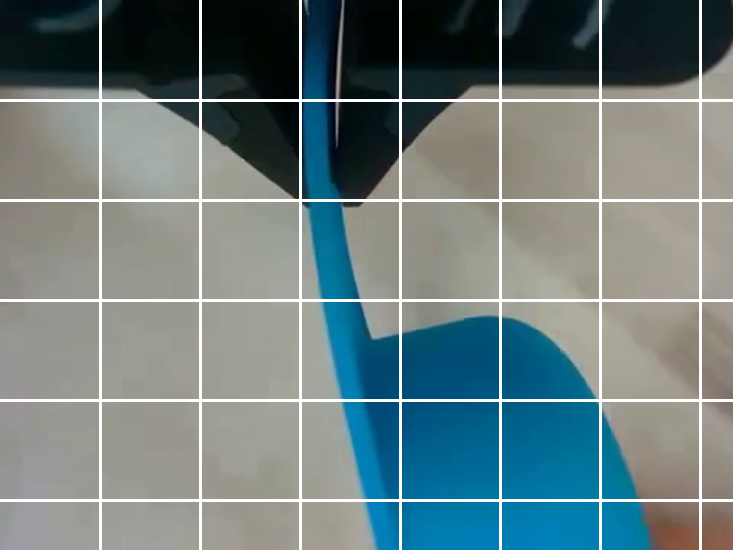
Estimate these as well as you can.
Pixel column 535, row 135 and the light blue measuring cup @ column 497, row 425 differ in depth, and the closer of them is the light blue measuring cup @ column 497, row 425.
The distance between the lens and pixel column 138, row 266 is 20 cm.
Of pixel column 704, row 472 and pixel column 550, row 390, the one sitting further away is pixel column 704, row 472.
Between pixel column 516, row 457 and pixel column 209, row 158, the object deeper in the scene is pixel column 209, row 158.
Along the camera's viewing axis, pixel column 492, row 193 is 19 cm out.
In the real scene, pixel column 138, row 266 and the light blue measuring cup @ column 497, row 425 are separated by 16 cm, point to point.
